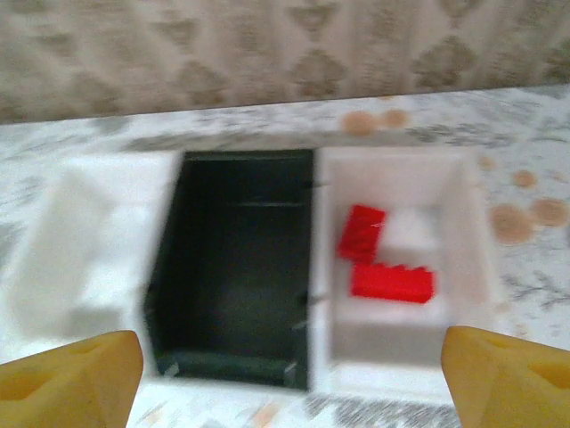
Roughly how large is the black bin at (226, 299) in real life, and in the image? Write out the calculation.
Real span ≈ 18.0 cm
Opposite edges: (224, 379), (231, 152)
Apparent span = √((231 − 224)² + (379 − 152)²) = 227 px
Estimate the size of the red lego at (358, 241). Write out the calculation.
Real span ≈ 5.1 cm
Opposite edges: (354, 261), (367, 207)
Apparent span = √((367 − 354)² + (261 − 207)²) = 56 px
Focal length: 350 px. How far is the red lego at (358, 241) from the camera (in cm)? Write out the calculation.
Depth = focal length × real span / apparent span = 350 × 5.1 / 56 = 31.9 cm
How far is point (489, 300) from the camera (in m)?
0.237
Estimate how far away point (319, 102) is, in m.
0.418
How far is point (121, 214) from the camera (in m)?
0.375
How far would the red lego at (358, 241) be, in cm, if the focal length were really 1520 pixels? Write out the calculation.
Depth = focal length × real span / apparent span = 1520 × 5.1 / 56 = 138.4 cm
